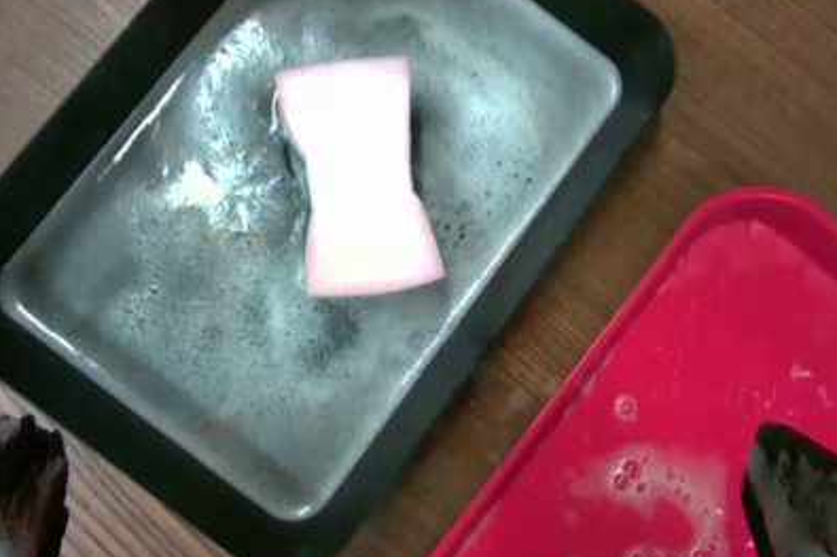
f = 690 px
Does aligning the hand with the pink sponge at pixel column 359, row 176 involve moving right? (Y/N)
N
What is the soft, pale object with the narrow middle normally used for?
It is normally used for scrubbing and washing dishes or surfaces.
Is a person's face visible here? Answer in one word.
No
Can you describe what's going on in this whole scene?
A dark-rimmed grey tray with a pale pink sponge in it sits on a brown wooden surface. Next to it is a bright red tray with some soapy-looking bubbles in it. Dark gripper tips show at the lower left and right edges.
